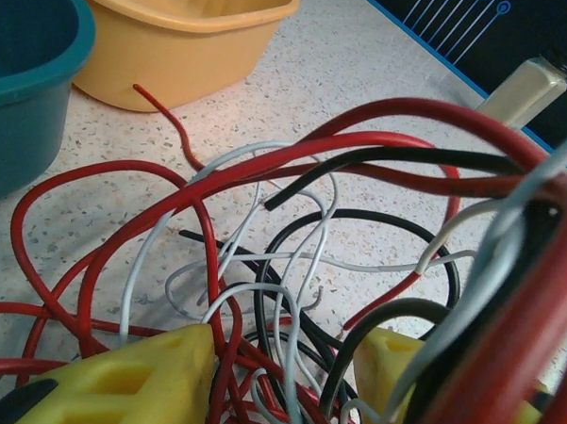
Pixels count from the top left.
Q1. For this photo, is the point at (x=219, y=35) or the point at (x=81, y=385) closer to the camera?
A1. the point at (x=81, y=385)

Q2. camera to the point at (x=365, y=235) distance pls
A2. about 23.0 centimeters

Q3. Quick one: depth of the point at (x=56, y=201)?
A3. about 15.3 centimeters

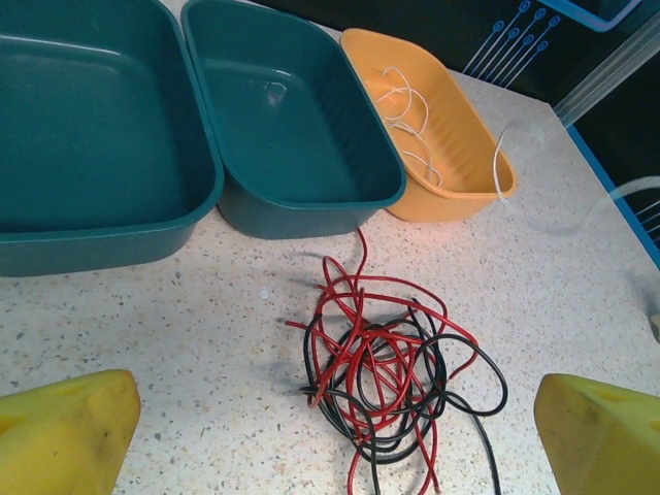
Q4. For this photo, is the point at (x=629, y=263) or the point at (x=364, y=35) closer to the camera?
A4. the point at (x=364, y=35)

Q5. camera to the point at (x=219, y=276) distance pls
A5. about 29.7 centimeters

Q6. Quick one: depth of the point at (x=508, y=409)?
A6. about 34.7 centimeters

